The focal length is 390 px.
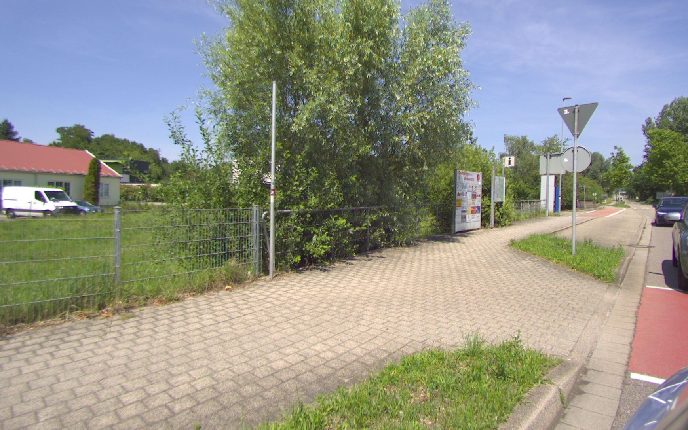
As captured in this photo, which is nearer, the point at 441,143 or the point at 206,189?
the point at 206,189

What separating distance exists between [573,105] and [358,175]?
5.16 m

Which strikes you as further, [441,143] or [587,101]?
[441,143]

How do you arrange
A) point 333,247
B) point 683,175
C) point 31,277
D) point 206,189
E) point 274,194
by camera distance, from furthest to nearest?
point 683,175
point 31,277
point 333,247
point 206,189
point 274,194

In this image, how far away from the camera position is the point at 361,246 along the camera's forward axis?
9619 mm

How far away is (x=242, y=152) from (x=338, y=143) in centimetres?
193

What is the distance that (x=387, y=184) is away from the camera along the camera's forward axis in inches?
403

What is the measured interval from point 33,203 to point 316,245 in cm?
3029

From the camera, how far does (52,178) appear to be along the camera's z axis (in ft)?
133

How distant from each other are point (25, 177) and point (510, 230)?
4389cm

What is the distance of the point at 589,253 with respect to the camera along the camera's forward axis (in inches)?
334

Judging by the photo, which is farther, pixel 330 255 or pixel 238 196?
pixel 330 255

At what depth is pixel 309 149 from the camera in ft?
30.6

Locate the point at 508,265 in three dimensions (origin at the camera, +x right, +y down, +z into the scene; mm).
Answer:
(3374, 991, 8067)

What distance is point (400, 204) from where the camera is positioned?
10.6 metres

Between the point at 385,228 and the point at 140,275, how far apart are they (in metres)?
6.01

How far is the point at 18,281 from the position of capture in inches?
359

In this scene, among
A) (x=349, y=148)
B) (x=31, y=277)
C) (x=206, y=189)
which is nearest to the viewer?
(x=206, y=189)

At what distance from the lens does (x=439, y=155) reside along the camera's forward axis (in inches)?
434

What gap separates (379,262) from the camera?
25.0ft

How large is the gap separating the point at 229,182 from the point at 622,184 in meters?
87.0

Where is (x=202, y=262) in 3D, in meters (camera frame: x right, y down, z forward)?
(-2.27, 0.73, 6.34)

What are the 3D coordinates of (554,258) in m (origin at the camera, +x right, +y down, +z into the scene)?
(4.67, 0.94, 8.75)
